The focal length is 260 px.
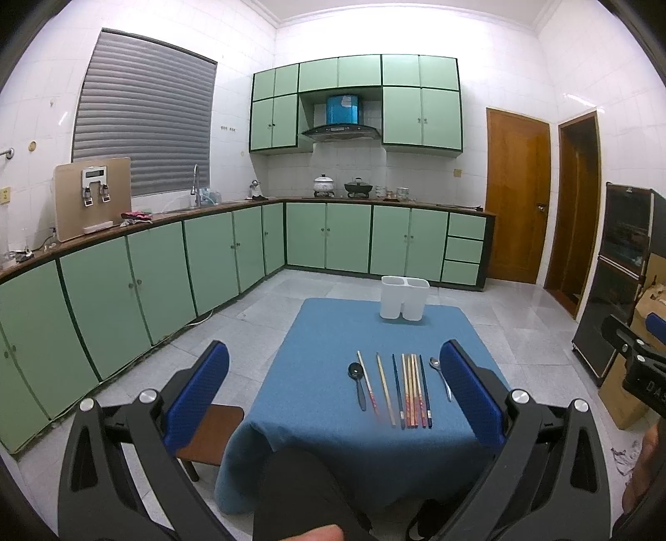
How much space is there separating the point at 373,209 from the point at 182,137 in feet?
6.358

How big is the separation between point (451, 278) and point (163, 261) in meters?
2.439

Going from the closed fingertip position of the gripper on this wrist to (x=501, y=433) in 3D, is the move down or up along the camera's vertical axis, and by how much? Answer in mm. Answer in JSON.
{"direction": "down", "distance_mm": 19}

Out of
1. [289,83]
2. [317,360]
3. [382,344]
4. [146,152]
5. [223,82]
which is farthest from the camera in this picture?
[289,83]

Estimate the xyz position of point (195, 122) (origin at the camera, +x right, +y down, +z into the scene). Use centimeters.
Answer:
(-130.1, -141.1, 183.2)

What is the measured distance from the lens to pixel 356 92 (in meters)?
2.265

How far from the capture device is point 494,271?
8.809 feet

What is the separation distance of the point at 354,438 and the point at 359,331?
1.207 feet

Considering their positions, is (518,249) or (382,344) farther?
(518,249)

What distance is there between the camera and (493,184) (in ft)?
7.850

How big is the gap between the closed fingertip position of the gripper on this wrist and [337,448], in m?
0.380

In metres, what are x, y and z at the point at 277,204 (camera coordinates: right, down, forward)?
(-0.587, -0.704, 2.542)

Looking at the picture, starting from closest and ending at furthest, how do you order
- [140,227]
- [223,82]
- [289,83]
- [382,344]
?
[382,344]
[140,227]
[223,82]
[289,83]

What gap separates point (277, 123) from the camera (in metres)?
2.491

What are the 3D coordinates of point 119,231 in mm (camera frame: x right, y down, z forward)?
(-1114, -216, 959)

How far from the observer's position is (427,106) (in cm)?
198.3

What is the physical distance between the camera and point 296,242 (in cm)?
276.5

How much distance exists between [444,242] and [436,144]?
0.962 m

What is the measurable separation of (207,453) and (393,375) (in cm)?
57.4

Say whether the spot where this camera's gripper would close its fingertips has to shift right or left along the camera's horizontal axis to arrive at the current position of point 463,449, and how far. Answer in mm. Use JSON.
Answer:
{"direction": "right", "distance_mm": 247}

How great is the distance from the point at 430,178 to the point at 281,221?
173.2cm

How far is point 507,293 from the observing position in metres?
2.266

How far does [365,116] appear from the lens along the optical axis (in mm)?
2598

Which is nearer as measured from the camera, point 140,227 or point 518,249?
point 140,227

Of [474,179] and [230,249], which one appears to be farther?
[474,179]

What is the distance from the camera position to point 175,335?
1.477 meters

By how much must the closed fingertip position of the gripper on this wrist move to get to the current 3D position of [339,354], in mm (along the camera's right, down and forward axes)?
(12, 175, 503)
